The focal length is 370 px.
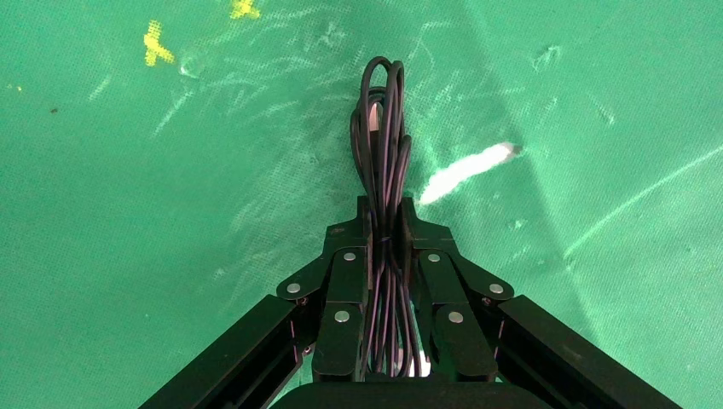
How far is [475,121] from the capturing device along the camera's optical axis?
165mm

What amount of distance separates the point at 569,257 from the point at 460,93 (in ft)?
0.294

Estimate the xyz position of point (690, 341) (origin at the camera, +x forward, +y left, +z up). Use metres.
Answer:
(0.172, -0.153, -0.062)

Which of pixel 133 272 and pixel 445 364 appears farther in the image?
pixel 133 272

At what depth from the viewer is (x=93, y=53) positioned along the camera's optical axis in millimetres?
159

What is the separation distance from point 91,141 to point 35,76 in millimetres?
36

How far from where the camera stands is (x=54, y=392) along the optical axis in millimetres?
162

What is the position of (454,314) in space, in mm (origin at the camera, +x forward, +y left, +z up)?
(86, -21, -25)

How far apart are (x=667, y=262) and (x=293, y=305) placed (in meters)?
0.175

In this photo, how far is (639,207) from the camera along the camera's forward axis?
0.168m

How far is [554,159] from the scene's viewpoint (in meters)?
0.166

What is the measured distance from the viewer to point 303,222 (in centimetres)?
16.4

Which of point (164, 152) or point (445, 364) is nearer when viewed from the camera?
point (445, 364)

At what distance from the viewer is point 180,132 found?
16.1 centimetres

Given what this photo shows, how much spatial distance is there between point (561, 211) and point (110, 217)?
7.88 inches

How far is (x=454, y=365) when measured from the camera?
0.237 feet

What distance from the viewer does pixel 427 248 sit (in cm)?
11.6

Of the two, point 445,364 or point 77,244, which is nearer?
point 445,364

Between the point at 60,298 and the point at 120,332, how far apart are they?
3.0 centimetres

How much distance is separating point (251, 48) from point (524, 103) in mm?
123

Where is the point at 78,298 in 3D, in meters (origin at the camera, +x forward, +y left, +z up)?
(0.162, 0.125, -0.040)
